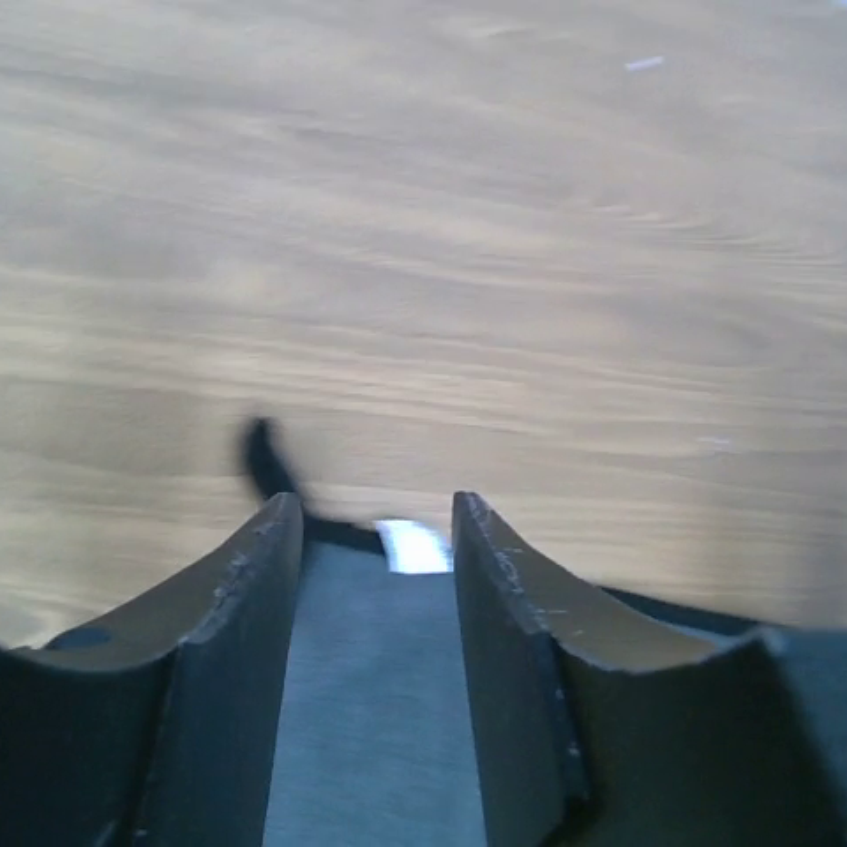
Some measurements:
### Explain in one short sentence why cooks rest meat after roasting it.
Resting lets the juices settle back through the meat so fewer run out when it is cut.

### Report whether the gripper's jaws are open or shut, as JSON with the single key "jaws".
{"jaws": "open"}

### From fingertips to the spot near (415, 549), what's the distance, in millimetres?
142 mm

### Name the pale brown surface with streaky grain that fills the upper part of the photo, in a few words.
a wood-grain surface

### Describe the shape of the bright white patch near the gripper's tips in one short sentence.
It is a small, roughly four-sided patch with a slanted, curved right edge.

